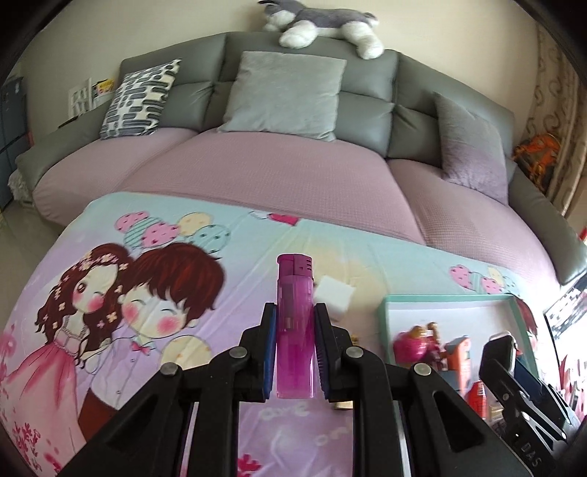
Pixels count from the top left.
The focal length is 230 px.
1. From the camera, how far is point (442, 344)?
0.226 m
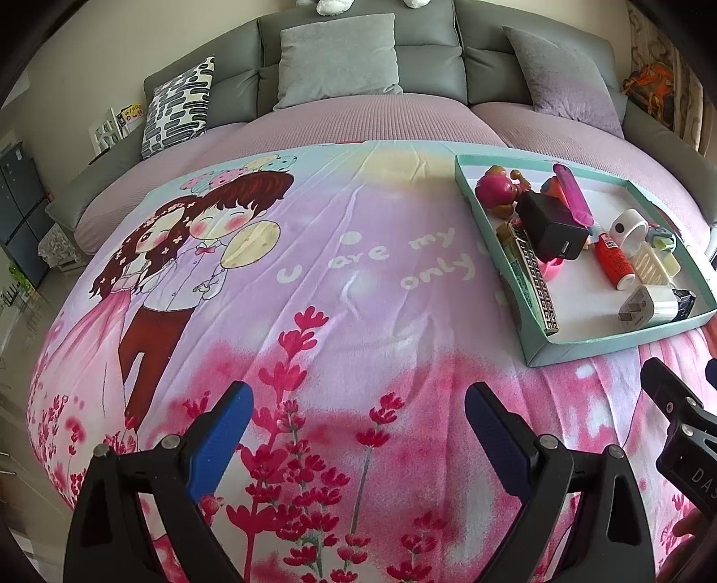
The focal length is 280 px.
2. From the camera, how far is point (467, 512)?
0.099 m
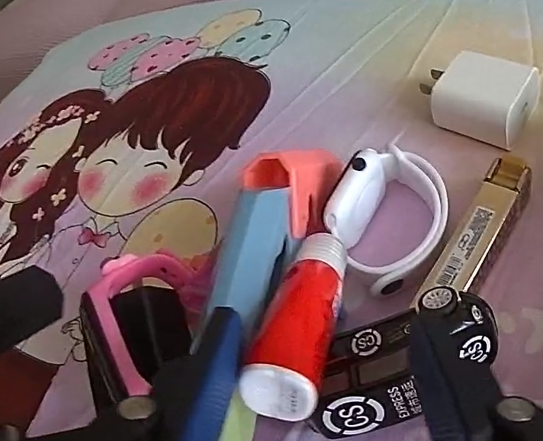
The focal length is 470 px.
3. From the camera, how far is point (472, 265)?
0.154 m
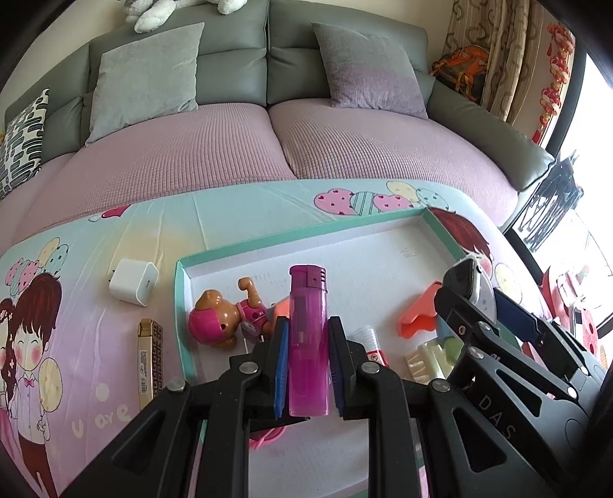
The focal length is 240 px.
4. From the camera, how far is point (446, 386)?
0.063 m
